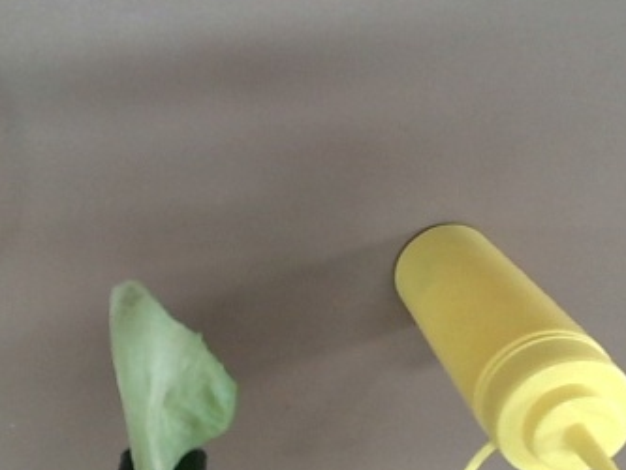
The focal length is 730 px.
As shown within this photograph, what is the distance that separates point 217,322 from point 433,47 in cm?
21.1

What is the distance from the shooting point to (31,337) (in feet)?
1.460

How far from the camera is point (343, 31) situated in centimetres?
41.2

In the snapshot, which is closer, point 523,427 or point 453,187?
point 523,427

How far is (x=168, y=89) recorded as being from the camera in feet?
1.331

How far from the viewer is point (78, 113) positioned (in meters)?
0.401

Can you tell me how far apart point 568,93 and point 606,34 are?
3.7 centimetres

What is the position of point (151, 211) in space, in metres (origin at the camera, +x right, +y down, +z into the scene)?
(-0.098, -0.014, 0.430)

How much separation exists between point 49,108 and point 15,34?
44 millimetres

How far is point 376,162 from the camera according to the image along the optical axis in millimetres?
443

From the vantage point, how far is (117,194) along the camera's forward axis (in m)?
0.422

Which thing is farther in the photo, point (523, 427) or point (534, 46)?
point (534, 46)

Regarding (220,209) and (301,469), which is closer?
(220,209)

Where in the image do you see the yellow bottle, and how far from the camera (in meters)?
[512, 360], 0.331 meters

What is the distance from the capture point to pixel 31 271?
0.430 m

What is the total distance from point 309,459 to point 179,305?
0.150 meters

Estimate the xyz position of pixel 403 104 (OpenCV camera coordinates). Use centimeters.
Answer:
(5.1, -7.6, 43.4)

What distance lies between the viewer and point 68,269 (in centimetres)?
43.3
